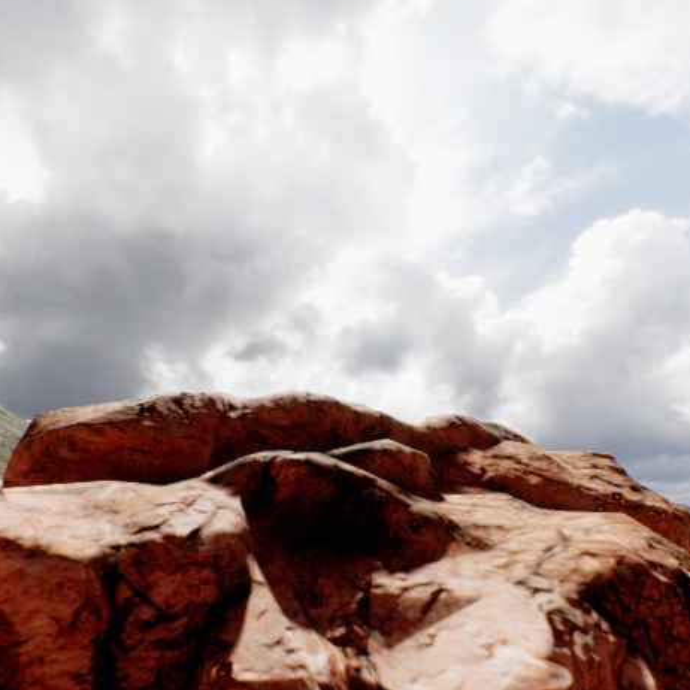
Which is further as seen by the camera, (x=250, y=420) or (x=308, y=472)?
(x=250, y=420)

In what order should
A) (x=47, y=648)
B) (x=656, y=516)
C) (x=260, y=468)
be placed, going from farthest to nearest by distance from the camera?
(x=656, y=516) → (x=260, y=468) → (x=47, y=648)

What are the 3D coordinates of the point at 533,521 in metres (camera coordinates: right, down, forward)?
(8.87, 8.52, 22.14)

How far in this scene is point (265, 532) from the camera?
61.9 feet

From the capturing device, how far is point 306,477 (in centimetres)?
2048

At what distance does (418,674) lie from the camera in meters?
13.0

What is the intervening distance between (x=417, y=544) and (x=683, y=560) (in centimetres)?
1021

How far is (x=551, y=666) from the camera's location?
12.0m

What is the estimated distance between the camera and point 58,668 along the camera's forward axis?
492 inches

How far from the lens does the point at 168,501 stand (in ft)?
60.1

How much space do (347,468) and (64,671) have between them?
12.9 m

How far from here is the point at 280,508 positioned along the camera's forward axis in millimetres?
20099

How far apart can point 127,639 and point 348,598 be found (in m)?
7.07

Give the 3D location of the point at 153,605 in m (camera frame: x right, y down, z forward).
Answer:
(-6.06, 8.32, 14.21)

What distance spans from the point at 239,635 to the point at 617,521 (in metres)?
16.6

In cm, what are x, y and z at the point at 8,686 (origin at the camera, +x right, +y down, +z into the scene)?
(-921, 940, 1201)

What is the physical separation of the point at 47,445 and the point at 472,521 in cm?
2139

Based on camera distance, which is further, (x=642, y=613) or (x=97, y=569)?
(x=642, y=613)

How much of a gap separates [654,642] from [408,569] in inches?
313

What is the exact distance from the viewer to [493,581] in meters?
16.7

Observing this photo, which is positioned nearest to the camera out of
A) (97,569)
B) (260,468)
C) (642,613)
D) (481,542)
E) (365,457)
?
(97,569)

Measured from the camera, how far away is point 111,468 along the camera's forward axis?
23573 millimetres

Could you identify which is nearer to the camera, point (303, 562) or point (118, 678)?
point (118, 678)
